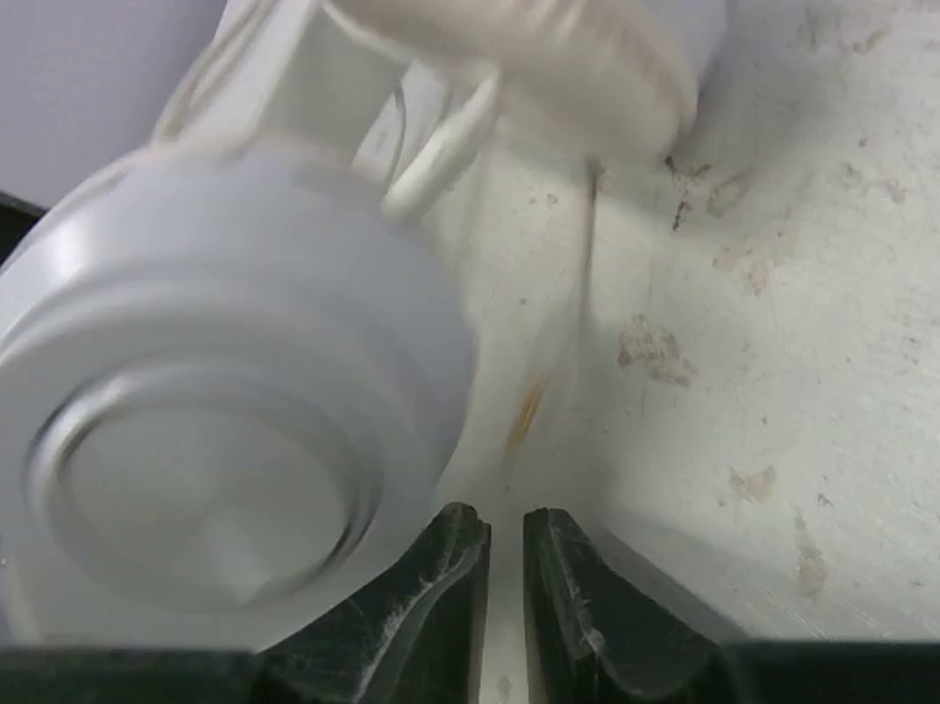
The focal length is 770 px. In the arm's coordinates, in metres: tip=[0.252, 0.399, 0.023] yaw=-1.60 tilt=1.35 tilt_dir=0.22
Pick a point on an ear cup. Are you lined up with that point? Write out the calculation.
Ear cup: pixel (199, 445)
Where the gripper would land if it went straight down: (503, 518)
Offset right in the picture ≈ 0.005 m (as if seen from straight overhead; perspective puts the point's pixel left of the landing spot)
Offset up in the picture ≈ -0.001 m
Picture right, in the arm's axes = (cos(yaw), sin(yaw)) = (cos(-1.60), sin(-1.60)) = (-0.029, -1.000)
Picture up, in the arm's axes = (-sin(yaw), cos(yaw)) = (1.000, -0.029)
Move = offset right · picture right + offset up · picture up = 0.005 · (-0.029, -1.000) + (-0.001) · (1.000, -0.029) = (-0.001, -0.005) m
Goal = tip + move = (0.252, 0.399) + (-0.001, -0.005) = (0.251, 0.394) m
Length of the move = √((-0.001)² + (-0.005)²) = 0.005 m
Lined up (within 0.02 m)? 0.005 < 0.02, so yes
